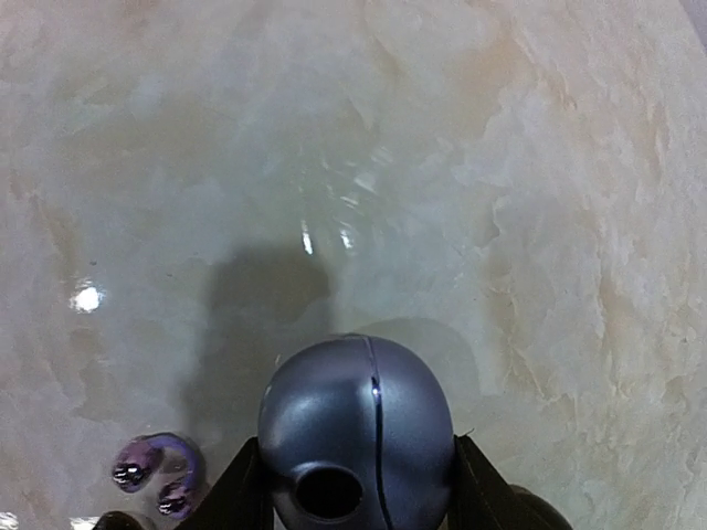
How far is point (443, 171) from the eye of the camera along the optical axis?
119 millimetres

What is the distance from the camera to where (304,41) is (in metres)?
0.12

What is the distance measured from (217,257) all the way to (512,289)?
96 millimetres

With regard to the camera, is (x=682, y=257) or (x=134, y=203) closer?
(x=134, y=203)

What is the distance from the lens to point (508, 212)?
122 millimetres

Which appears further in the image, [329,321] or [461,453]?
[329,321]

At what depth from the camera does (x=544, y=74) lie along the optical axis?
129 mm

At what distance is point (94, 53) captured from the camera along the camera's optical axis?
0.341 feet

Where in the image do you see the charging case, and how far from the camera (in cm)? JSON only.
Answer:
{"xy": [356, 424], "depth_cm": 7.2}

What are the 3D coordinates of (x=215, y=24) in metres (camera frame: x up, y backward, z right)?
(0.086, -0.111, -0.050)

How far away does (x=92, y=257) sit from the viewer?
0.10 m

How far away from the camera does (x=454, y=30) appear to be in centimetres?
12.4

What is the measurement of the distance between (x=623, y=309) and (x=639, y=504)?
0.368 ft

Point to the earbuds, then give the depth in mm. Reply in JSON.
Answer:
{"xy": [135, 462], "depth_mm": 89}

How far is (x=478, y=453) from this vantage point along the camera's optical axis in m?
0.08

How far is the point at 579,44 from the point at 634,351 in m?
0.14

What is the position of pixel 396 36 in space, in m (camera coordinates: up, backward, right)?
(0.082, -0.120, 0.015)

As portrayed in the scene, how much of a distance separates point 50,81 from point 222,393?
0.14 metres

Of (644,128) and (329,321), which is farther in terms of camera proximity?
(644,128)
